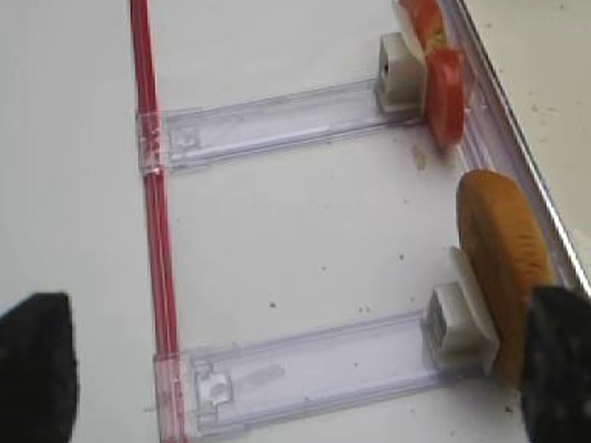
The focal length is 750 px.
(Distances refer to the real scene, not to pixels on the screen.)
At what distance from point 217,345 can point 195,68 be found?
0.555 ft

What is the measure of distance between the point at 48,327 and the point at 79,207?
0.287m

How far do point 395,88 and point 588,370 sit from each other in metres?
0.295

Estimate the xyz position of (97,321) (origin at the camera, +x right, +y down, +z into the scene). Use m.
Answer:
(-0.093, 0.046, 0.357)

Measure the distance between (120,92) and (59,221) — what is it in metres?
0.086

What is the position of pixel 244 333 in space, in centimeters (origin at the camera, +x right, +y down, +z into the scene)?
(-2.3, 5.1, 34.9)

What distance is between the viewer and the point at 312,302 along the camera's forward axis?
35.4 centimetres

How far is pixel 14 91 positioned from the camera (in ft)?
1.417

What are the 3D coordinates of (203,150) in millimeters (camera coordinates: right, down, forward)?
(-49, -38, 402)

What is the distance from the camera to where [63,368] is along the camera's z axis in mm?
122

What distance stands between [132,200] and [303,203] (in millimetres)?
88

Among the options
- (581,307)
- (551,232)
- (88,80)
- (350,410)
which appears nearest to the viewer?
(581,307)

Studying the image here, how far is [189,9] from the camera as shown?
0.455 meters

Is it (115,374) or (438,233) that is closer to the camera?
(115,374)

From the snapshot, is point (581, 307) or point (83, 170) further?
point (83, 170)

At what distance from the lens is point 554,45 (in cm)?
41.8

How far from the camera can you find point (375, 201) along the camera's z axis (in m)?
0.379

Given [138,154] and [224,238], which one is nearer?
[224,238]

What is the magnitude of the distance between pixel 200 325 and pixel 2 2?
261mm

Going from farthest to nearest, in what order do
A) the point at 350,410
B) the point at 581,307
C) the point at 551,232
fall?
the point at 551,232 > the point at 350,410 > the point at 581,307

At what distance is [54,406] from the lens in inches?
4.64

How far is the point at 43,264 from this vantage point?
37.4cm

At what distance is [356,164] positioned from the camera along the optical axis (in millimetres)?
390
